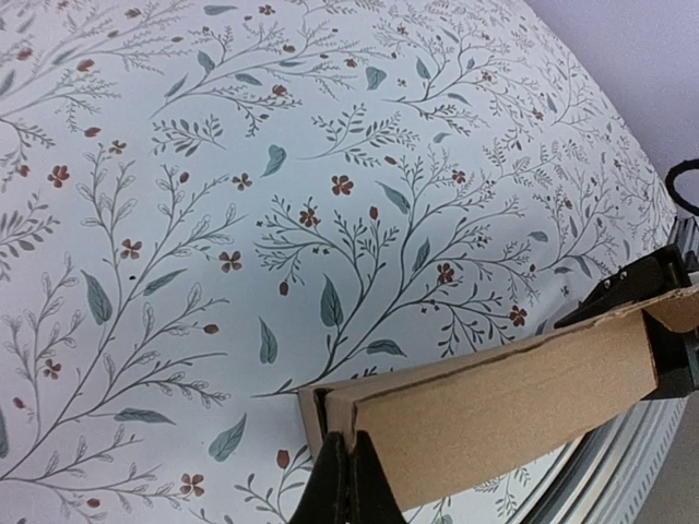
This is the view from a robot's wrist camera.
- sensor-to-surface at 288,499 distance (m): 0.180
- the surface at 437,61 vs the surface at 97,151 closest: surface at 97,151
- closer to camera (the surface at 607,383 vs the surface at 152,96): surface at 607,383
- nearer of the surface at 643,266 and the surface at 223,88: surface at 643,266
